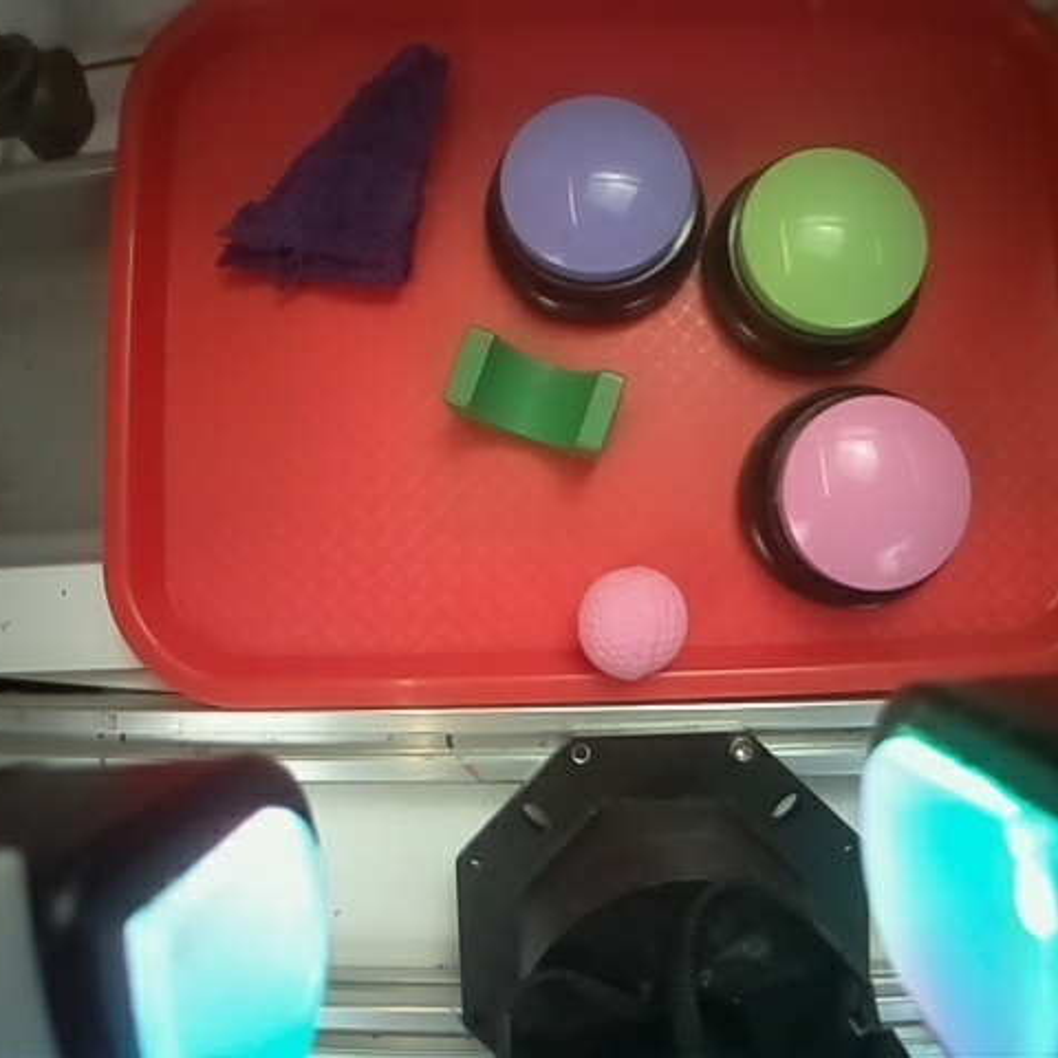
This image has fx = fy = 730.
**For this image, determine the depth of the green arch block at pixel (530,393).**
29.1 centimetres.

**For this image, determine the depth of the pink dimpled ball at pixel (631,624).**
27.7 centimetres.

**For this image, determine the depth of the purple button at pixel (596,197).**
27.4 centimetres.

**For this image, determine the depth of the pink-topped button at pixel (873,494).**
27.4 centimetres.

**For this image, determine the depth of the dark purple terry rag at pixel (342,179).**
29.1 centimetres.

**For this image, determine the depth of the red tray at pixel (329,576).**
30.0 centimetres.

